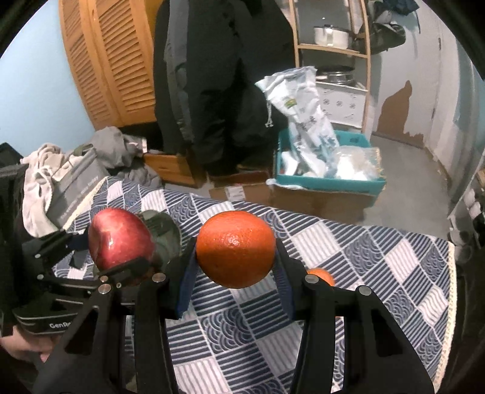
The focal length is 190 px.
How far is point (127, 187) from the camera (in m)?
0.537
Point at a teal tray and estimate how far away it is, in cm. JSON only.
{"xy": [372, 188], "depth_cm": 44.4}
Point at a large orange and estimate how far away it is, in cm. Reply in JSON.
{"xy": [236, 244], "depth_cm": 9.7}
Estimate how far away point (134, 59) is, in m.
0.549
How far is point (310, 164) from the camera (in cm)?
53.0
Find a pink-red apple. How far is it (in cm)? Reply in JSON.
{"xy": [118, 237], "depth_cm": 13.4}
